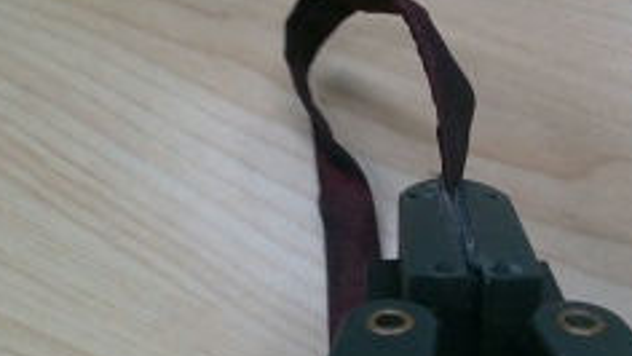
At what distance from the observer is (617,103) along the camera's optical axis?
0.15 metres

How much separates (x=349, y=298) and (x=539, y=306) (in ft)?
0.23

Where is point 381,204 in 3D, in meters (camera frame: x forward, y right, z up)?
(0.153, 0.018, -0.007)

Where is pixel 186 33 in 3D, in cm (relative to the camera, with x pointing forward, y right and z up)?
(20.5, -4.2, 4.8)

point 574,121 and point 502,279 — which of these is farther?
point 574,121

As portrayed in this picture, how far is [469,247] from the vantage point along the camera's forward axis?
3.31 inches

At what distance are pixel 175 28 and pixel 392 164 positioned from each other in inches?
3.71

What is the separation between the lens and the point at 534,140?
0.15 metres

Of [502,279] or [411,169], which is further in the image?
[411,169]

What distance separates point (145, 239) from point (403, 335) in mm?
112

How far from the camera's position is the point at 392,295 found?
0.09 metres

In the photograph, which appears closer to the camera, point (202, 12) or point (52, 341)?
point (52, 341)

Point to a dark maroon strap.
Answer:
(445,84)

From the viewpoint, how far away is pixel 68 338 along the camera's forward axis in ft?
0.51

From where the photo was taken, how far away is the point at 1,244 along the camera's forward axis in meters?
0.17

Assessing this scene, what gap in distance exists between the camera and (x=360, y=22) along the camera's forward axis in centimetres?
19.2

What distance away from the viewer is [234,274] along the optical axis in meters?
0.15

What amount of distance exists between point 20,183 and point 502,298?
15.8 cm
